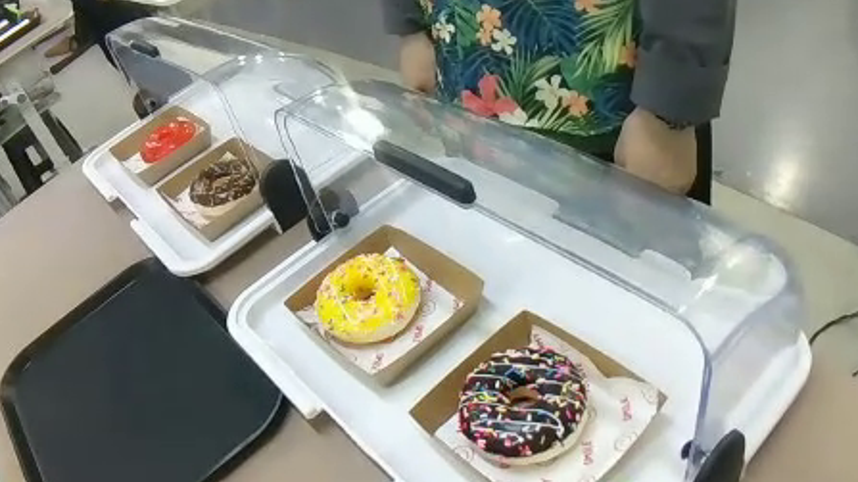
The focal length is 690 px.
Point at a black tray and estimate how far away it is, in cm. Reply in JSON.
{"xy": [135, 400], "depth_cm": 65.3}
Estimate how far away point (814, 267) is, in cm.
146.0
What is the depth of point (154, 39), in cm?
86.1
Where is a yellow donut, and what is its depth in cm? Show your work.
Location: (369, 294)
Edges: (315, 298), (419, 298)
Apparent span = 419 − 315 = 104 px
Real span ≈ 9.5 cm
Depth = focal length × real span / apparent span = 690 × 9.5 / 104 = 63.0 cm
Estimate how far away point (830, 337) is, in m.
1.325
